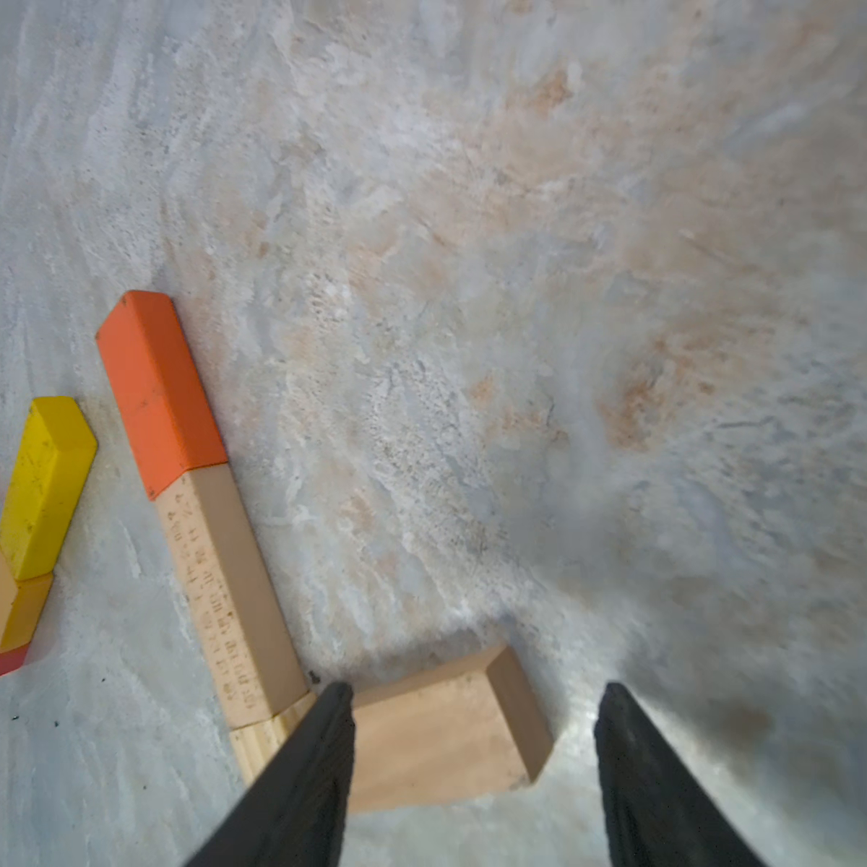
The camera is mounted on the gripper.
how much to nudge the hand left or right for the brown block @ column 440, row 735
left by 1.0 cm
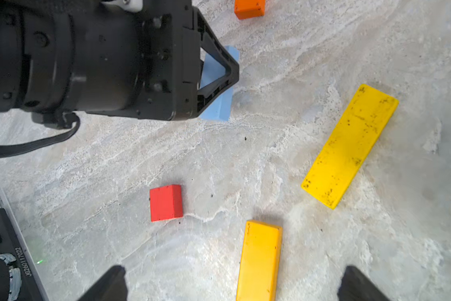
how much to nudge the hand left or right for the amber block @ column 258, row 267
right by 1.7 cm
